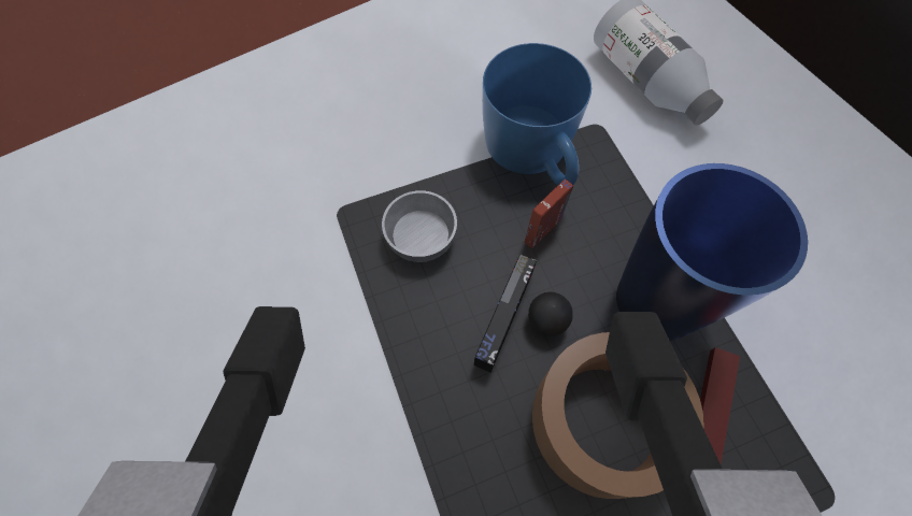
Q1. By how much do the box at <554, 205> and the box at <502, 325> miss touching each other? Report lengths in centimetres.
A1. 2.1

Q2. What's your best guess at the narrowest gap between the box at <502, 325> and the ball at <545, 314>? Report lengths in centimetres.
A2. 0.8

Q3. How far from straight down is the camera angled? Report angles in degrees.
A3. 25

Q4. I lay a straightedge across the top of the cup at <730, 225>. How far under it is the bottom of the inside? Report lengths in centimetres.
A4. 12.5

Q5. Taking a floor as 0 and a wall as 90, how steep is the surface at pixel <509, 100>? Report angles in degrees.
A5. 82

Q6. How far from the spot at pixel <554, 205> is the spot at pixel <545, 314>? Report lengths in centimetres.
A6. 8.3

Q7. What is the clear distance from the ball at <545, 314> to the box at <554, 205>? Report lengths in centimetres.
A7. 4.7

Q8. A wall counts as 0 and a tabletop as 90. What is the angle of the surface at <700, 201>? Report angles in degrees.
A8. 4

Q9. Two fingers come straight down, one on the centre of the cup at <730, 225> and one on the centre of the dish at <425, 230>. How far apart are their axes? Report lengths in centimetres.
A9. 20.0

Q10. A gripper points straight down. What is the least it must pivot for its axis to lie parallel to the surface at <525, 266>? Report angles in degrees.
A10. 90

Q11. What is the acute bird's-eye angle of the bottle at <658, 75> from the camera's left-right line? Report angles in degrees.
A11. 59

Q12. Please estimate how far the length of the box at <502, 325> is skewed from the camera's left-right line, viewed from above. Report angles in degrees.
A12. 66

